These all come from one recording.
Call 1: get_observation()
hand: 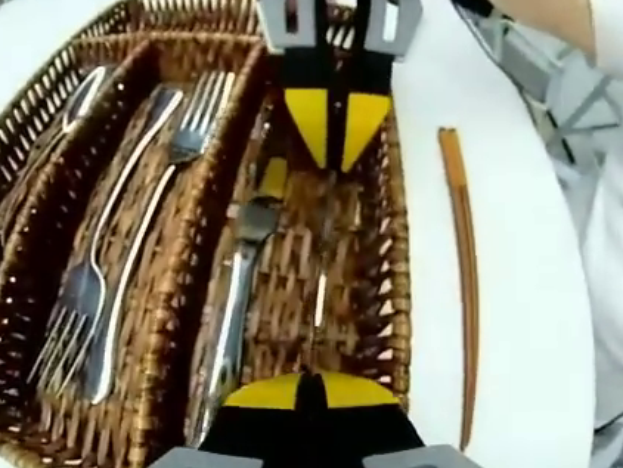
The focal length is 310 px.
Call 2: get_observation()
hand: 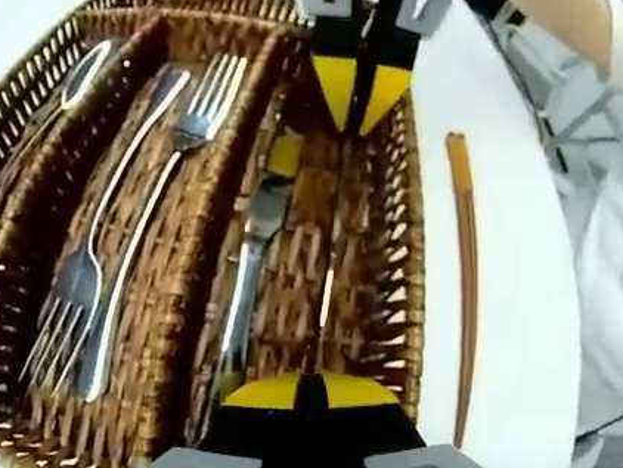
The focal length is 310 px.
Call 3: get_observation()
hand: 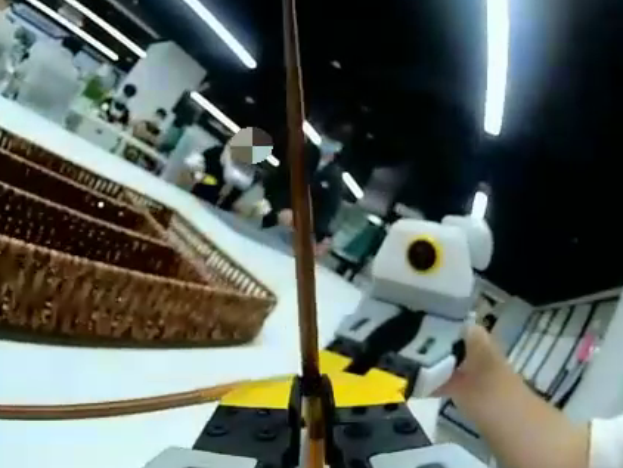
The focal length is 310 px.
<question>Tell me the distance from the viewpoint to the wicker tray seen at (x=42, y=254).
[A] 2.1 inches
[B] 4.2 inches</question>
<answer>[B] 4.2 inches</answer>
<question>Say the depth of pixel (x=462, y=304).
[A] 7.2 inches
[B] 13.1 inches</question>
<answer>[A] 7.2 inches</answer>
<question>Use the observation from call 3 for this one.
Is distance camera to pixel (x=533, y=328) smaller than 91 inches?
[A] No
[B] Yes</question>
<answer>[A] No</answer>
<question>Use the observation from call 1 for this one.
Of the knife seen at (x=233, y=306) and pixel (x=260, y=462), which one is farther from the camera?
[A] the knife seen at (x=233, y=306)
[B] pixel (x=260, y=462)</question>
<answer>[A] the knife seen at (x=233, y=306)</answer>
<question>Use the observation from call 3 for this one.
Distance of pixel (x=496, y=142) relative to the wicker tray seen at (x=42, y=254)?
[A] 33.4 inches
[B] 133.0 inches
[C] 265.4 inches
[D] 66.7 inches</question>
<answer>[B] 133.0 inches</answer>
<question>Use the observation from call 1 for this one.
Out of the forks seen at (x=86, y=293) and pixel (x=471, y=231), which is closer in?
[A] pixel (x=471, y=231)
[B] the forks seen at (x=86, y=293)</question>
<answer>[B] the forks seen at (x=86, y=293)</answer>
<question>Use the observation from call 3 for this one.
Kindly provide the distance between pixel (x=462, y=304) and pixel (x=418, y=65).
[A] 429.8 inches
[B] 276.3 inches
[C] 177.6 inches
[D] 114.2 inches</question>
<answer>[D] 114.2 inches</answer>
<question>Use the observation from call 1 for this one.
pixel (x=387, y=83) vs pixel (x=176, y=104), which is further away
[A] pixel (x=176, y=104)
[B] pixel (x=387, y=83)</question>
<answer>[A] pixel (x=176, y=104)</answer>
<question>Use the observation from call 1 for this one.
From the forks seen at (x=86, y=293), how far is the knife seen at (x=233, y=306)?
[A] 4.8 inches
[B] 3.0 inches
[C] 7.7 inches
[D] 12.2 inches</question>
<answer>[B] 3.0 inches</answer>
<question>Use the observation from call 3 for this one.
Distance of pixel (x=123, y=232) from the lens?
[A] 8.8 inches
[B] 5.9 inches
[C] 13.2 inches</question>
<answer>[A] 8.8 inches</answer>
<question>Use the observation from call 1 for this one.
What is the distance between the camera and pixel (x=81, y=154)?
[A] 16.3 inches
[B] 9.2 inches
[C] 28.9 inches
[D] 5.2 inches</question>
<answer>[D] 5.2 inches</answer>
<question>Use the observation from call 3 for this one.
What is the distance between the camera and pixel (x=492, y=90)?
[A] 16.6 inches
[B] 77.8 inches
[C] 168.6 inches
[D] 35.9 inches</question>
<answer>[B] 77.8 inches</answer>
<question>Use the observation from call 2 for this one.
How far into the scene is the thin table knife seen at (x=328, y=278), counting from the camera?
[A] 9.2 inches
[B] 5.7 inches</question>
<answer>[B] 5.7 inches</answer>
